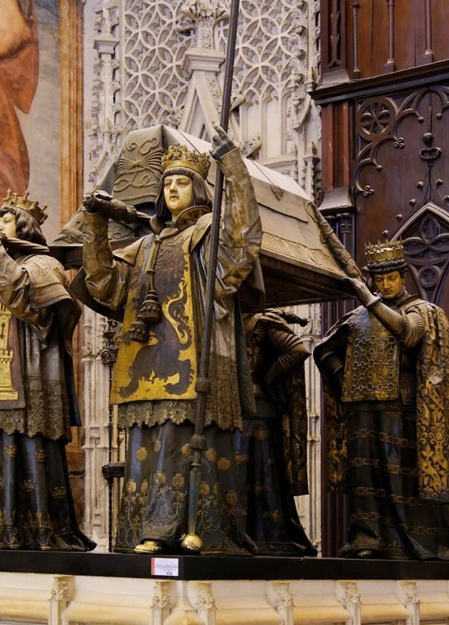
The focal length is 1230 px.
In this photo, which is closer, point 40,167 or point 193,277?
point 193,277

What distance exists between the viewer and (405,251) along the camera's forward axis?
34.6 ft

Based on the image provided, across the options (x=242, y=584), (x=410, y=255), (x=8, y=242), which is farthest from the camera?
(x=410, y=255)

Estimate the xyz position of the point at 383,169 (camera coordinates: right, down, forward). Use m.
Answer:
(1.38, -1.24, 10.78)

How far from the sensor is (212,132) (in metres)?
12.1

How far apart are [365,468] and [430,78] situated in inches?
165

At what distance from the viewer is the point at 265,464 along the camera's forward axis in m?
7.50

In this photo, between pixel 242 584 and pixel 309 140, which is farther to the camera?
pixel 309 140

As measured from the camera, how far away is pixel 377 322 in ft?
25.6

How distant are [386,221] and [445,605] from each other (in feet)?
14.4

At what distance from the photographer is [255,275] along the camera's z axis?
6.31 meters

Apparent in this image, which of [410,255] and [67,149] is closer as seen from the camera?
[410,255]

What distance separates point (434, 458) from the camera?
7527mm

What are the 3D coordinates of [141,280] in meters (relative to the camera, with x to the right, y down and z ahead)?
(-0.42, -0.16, 6.28)

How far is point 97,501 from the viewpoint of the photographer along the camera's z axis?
12892mm

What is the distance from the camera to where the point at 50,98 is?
1360cm

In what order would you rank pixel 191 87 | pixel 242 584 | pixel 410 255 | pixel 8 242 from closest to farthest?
1. pixel 242 584
2. pixel 8 242
3. pixel 410 255
4. pixel 191 87

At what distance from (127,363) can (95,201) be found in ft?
2.75

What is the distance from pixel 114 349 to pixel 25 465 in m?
4.39

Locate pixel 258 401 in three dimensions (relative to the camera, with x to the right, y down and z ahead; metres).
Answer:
(0.21, 0.54, 7.50)

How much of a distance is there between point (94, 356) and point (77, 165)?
2188 millimetres

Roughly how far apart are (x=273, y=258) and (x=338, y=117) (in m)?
4.38

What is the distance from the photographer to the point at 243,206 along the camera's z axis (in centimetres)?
594
